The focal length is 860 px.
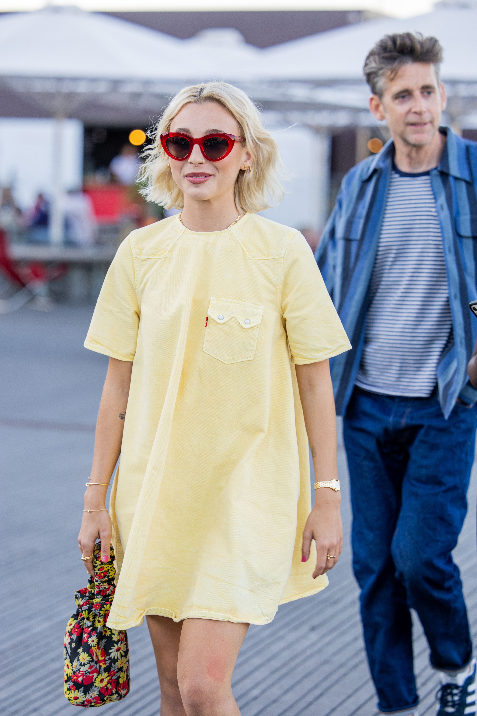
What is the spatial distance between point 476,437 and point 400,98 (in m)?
1.66

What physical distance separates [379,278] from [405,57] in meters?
0.70

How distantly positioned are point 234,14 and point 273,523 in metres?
24.6

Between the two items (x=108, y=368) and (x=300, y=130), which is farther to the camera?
(x=300, y=130)

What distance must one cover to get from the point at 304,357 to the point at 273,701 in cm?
142

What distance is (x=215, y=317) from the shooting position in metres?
1.98

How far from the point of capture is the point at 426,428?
2.59 meters

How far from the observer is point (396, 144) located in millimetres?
2785

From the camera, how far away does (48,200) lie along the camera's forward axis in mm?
20328

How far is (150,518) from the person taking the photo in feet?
6.44

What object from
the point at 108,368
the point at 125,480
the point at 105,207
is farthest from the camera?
the point at 105,207

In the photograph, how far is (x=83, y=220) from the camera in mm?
15969

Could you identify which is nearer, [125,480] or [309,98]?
[125,480]

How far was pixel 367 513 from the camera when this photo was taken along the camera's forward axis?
8.92 feet

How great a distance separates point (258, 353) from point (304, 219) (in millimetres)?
19899

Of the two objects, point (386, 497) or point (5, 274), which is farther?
point (5, 274)

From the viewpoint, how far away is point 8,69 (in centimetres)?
1145

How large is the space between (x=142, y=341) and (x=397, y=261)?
1.01 m

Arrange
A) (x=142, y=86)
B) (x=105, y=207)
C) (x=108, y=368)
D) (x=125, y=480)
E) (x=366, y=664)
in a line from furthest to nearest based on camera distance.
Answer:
1. (x=105, y=207)
2. (x=142, y=86)
3. (x=366, y=664)
4. (x=108, y=368)
5. (x=125, y=480)

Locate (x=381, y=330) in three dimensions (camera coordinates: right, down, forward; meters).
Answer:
(0.45, -0.09, 2.71)

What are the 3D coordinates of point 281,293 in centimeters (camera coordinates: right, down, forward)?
(10, -15, 201)

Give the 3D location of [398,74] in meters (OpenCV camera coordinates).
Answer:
(0.51, -0.89, 2.70)

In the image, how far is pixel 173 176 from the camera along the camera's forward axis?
6.91 ft
